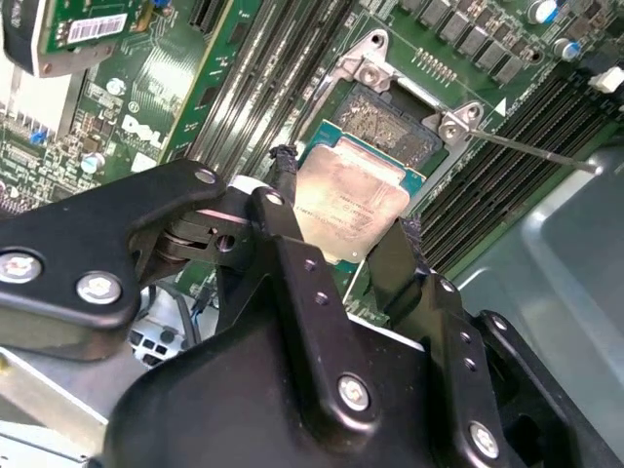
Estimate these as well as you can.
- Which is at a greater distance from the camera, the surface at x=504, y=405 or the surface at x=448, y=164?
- the surface at x=448, y=164
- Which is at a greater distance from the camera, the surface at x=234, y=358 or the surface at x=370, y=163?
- the surface at x=370, y=163
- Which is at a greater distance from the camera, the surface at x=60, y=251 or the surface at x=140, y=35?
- the surface at x=140, y=35
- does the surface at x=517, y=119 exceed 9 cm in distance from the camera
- yes
